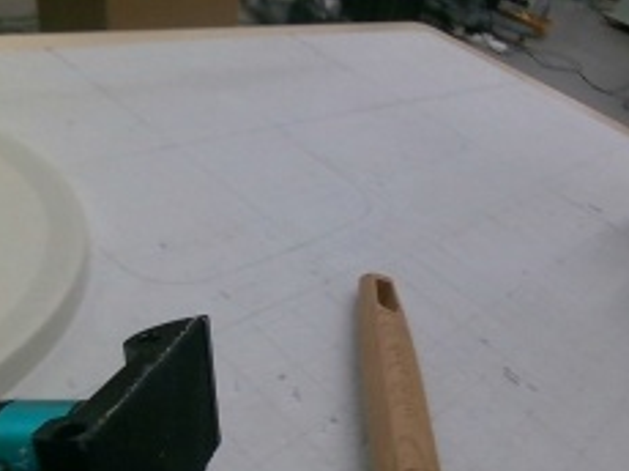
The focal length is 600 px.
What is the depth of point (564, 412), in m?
0.242
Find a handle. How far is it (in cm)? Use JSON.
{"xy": [406, 466], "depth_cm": 17.5}
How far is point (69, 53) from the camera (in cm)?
35.9
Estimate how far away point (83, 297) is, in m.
0.216
